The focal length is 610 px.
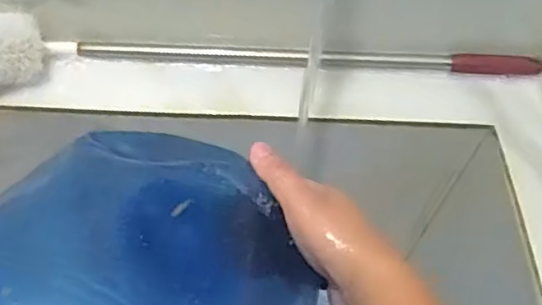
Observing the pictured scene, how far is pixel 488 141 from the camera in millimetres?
664

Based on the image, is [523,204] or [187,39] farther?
[187,39]

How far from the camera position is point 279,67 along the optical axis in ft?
2.09

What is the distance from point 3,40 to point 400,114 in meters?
0.40

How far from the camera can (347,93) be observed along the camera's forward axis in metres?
0.65

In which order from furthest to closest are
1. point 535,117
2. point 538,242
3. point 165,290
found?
point 535,117, point 538,242, point 165,290

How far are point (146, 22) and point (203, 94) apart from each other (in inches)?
3.79

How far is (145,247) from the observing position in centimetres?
35.6

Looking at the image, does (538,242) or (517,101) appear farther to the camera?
(517,101)

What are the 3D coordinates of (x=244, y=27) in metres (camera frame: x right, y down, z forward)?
(-0.028, -0.132, 0.640)

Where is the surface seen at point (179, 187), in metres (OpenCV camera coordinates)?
(-0.060, 0.023, 0.398)

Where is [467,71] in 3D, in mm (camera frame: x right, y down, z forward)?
(213, -87, 664)

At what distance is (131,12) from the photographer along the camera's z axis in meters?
0.63

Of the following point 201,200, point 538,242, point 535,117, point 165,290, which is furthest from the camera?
point 535,117

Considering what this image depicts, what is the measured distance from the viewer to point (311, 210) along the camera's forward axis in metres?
0.42

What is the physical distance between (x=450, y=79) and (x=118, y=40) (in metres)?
0.36

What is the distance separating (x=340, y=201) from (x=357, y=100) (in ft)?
0.79

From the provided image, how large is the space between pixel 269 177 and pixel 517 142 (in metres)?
0.31

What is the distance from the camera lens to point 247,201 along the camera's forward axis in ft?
1.39

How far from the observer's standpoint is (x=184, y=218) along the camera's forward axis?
1.248 feet

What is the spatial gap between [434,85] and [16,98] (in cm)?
43.8

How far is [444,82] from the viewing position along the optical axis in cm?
65.6

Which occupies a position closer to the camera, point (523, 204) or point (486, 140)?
point (523, 204)
